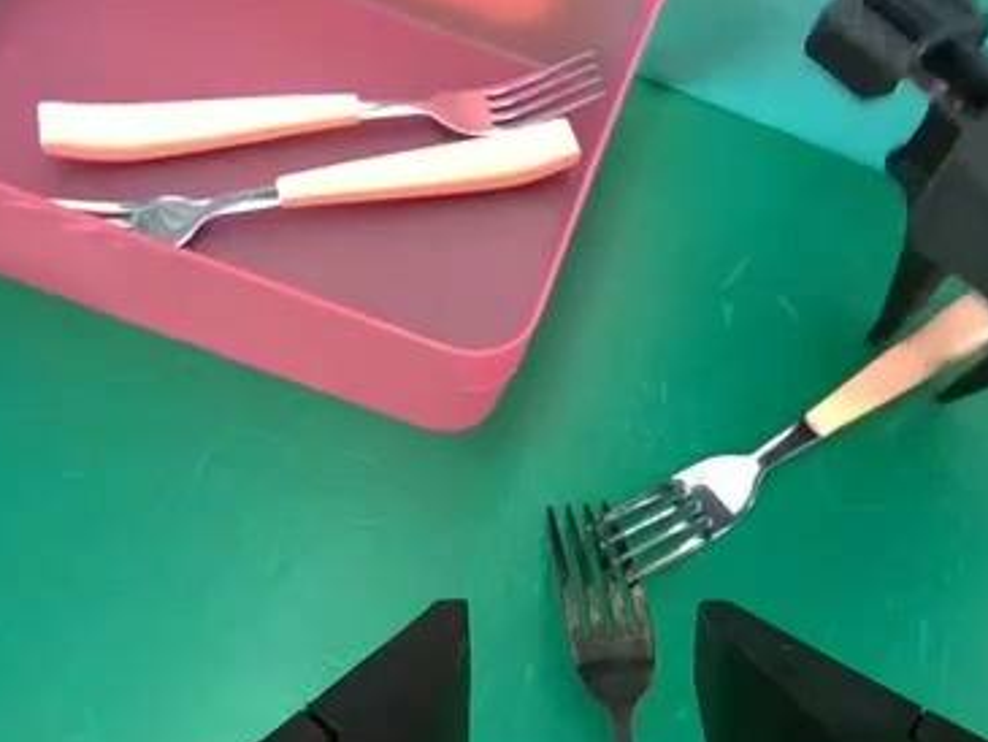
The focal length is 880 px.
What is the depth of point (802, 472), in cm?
30.0
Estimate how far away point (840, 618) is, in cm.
28.2
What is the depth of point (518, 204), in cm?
32.4
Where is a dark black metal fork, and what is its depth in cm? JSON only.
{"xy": [607, 610], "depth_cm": 26.9}
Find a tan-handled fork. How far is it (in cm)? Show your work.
Position in the image: (90, 131)
Edges: (42, 140), (602, 88)
Apparent size = sqrt((602 - 42)**2 + (140 - 88)**2) = 562 px
True size ~ 20.4 cm
Depth = focal length * true size / apparent size = 880 * 20.4 / 562 = 31.9 cm
